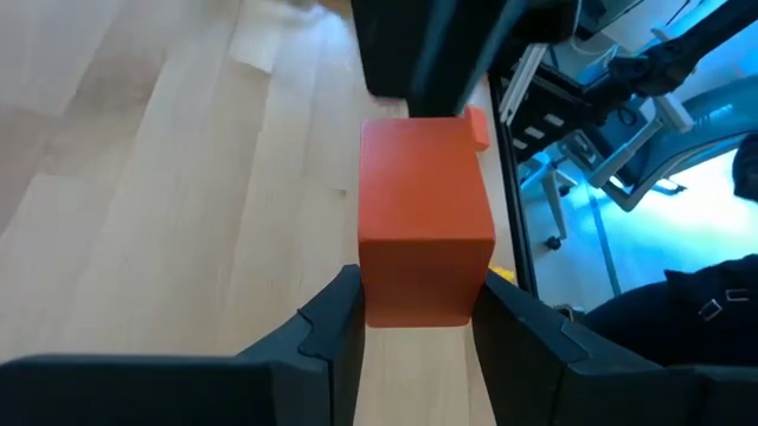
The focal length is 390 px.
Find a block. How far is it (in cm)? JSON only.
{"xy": [424, 217], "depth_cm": 8.9}
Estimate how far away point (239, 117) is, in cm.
36.5
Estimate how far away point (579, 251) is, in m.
2.227
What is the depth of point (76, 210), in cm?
26.7
